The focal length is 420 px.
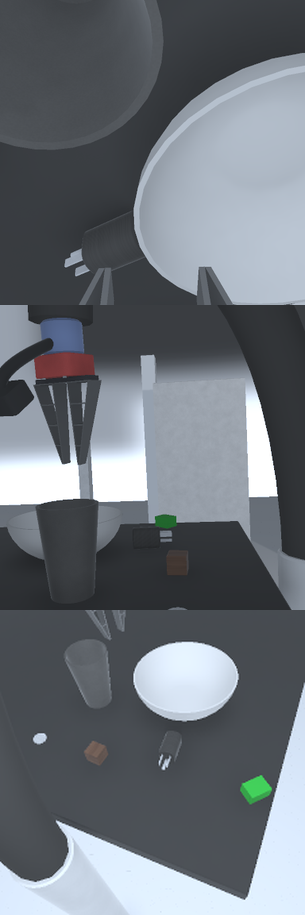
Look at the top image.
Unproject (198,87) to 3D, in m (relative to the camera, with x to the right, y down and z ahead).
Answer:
(0.027, -0.038, 0.245)

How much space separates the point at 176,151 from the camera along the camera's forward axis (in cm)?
25.2

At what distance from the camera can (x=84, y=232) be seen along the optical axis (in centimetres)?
31.6

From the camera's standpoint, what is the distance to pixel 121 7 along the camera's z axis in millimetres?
172

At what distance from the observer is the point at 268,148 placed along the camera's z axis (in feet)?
0.887

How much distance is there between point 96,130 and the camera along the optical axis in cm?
13.2

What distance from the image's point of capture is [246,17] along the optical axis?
0.220 metres

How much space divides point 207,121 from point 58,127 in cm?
13.1

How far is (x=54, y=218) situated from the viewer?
12.04 inches

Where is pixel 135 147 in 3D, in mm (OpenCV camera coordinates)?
(-11, -3, 269)

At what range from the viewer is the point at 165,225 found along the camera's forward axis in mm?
265

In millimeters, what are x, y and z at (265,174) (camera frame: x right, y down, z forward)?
(77, 15, 284)

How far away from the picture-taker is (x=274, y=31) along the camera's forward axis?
0.741ft
